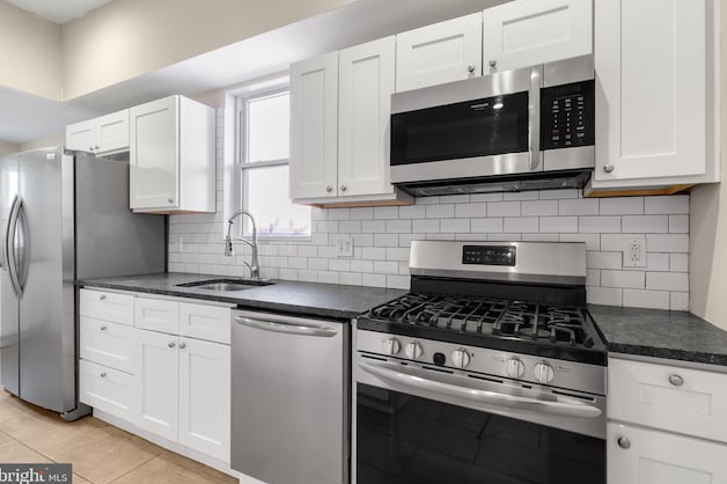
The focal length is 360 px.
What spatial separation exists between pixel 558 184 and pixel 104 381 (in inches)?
115

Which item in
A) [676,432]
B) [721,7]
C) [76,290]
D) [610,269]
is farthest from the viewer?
[76,290]

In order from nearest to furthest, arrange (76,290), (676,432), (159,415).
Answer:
(676,432) → (159,415) → (76,290)

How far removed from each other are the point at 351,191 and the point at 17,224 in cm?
255

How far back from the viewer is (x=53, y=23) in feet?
9.85

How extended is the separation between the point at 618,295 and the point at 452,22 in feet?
4.75

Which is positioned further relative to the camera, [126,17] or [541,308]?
[126,17]

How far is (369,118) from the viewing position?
1.82 meters

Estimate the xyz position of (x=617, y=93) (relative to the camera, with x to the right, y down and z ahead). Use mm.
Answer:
(958, -561, 1348)

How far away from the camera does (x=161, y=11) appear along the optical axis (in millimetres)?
2464

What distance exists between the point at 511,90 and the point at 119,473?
268cm

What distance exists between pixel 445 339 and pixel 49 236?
270 cm

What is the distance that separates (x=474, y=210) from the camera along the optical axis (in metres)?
1.90

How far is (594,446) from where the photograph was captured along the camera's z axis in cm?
102

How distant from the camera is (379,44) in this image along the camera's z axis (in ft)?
5.90

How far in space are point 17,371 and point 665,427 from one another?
3857 mm

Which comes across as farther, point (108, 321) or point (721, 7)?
point (108, 321)

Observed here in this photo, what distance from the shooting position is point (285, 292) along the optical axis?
76.1 inches

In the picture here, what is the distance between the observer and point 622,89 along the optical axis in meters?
1.34

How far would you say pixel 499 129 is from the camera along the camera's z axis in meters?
1.49

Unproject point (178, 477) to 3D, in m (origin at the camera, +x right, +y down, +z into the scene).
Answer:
(-0.97, 1.24, 1.87)

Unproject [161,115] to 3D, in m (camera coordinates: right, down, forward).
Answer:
(-1.46, -0.92, 2.58)
